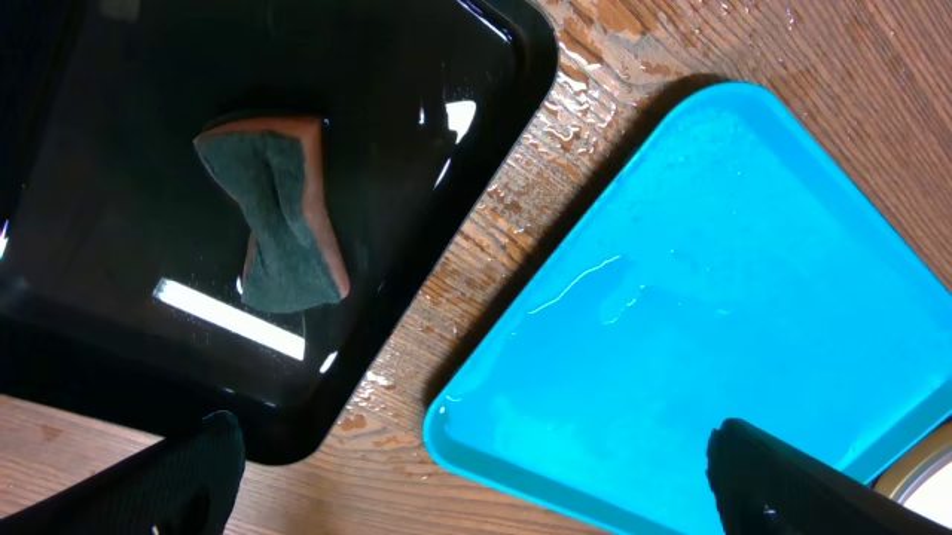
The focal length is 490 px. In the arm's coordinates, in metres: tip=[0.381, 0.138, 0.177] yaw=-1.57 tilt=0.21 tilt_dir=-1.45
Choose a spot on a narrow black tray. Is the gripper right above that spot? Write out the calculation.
Narrow black tray: at (432, 164)
Spot straight below the gripper: (409, 192)
Offset right in the image ≈ 0.012 m
Offset up in the image ≈ 0.015 m
Image right, in the arm's axes = (cos(yaw), sin(yaw)) = (cos(-1.57), sin(-1.57)) = (0.001, -1.000)
Image up, in the arm's axes = (-sin(yaw), cos(yaw)) = (1.000, 0.001)
Move = offset right * image right + offset up * image up = 0.012 * (0.001, -1.000) + 0.015 * (1.000, 0.001) = (0.015, -0.012) m
Goal = tip + move = (0.381, 0.138) + (0.015, -0.012) = (0.396, 0.126) m
Length of the move = sqrt(0.015^2 + (-0.012)^2) = 0.019 m
Lined up (within 0.02 m)? 0.019 < 0.02, so yes
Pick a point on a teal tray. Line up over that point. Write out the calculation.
Teal tray: at (714, 297)
Spot straight below the gripper: (409, 192)
Offset right in the image ≈ 0.200 m
Offset up in the image ≈ -0.083 m
Image right, in the arm's axes = (cos(yaw), sin(yaw)) = (cos(-1.57), sin(-1.57)) = (0.001, -1.000)
Image up, in the arm's axes = (-sin(yaw), cos(yaw)) = (1.000, 0.001)
Move = offset right * image right + offset up * image up = 0.200 * (0.001, -1.000) + (-0.083) * (1.000, 0.001) = (-0.083, -0.200) m
Goal = tip + move = (0.381, 0.138) + (-0.083, -0.200) = (0.298, -0.062) m
Length of the move = sqrt((-0.083)^2 + (-0.200)^2) = 0.217 m
Lined up to begin with (within 0.02 m)? 0.217 >= 0.02, so no
